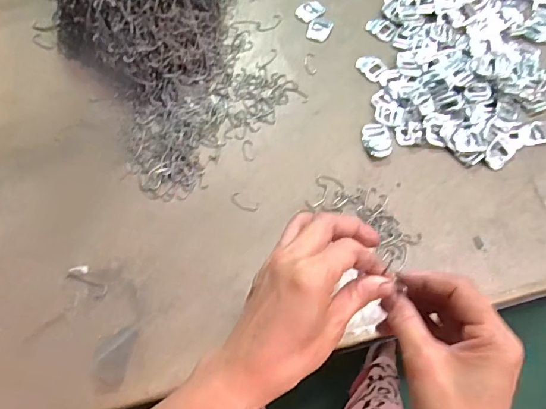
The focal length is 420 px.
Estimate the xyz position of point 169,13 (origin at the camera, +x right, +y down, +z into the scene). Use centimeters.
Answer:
(-12.4, -22.9, 50.3)

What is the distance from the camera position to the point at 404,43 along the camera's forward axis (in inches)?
21.78

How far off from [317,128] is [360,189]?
9.3 cm

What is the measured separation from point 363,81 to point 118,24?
0.302 metres

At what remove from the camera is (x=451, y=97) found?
1.652 feet

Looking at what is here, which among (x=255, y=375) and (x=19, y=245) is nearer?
(x=255, y=375)

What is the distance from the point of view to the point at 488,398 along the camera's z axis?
0.784 ft

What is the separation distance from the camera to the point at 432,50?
0.544 metres

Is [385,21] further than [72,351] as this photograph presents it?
Yes

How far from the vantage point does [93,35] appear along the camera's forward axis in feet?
1.624

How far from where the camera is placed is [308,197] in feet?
1.534

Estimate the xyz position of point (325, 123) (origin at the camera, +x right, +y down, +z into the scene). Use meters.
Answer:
(0.063, -0.097, 0.504)

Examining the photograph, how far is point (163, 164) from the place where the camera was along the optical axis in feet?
1.549

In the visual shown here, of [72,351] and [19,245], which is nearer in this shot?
[72,351]

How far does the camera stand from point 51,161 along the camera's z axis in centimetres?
47.7

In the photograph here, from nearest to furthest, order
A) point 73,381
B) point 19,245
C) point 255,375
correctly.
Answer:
point 255,375, point 73,381, point 19,245

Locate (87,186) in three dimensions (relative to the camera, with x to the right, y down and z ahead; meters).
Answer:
(-0.209, -0.020, 0.471)

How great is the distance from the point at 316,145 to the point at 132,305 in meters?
0.267

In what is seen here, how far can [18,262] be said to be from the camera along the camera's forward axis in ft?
1.418

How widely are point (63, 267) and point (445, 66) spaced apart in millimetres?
500

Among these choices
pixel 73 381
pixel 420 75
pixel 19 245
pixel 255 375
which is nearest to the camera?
pixel 255 375

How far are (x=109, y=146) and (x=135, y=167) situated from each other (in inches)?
1.70

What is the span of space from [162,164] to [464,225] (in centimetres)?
34.2
